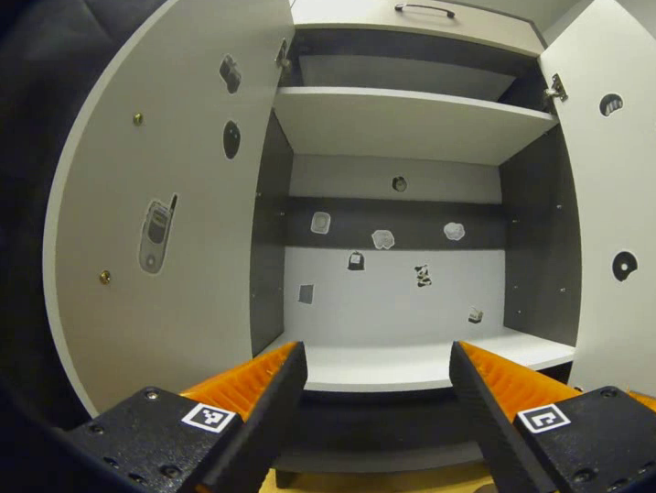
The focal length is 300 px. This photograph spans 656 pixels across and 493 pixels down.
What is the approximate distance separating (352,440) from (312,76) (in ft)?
2.609

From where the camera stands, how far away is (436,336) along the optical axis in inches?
22.39

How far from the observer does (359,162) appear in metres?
0.600

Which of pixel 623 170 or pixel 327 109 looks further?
pixel 327 109

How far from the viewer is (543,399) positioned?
0.072m

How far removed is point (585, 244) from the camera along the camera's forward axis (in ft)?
0.951

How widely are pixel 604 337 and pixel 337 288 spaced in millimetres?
488

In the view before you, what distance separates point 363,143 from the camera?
537 millimetres

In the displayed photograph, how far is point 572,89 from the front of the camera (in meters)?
0.260

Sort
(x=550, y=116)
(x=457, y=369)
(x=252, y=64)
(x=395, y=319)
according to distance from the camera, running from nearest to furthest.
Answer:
1. (x=457, y=369)
2. (x=252, y=64)
3. (x=550, y=116)
4. (x=395, y=319)

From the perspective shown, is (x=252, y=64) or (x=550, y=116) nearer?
(x=252, y=64)

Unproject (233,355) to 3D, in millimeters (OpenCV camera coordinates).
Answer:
(-102, 129, 278)

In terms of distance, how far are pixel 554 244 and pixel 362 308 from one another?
39.3 centimetres

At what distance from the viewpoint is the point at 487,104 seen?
1.155 ft

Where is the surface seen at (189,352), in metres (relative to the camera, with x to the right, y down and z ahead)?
(-0.109, 0.092, 0.194)

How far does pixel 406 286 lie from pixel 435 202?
21.0cm

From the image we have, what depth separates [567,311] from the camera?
1.073 ft

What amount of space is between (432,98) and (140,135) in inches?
15.40

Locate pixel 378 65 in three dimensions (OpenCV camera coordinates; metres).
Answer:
(0.084, -0.403, 0.468)

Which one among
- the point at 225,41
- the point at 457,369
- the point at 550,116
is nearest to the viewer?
the point at 457,369

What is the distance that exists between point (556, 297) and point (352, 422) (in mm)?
445

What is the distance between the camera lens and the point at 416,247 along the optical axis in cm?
58.2

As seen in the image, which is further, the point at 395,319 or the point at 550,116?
the point at 395,319
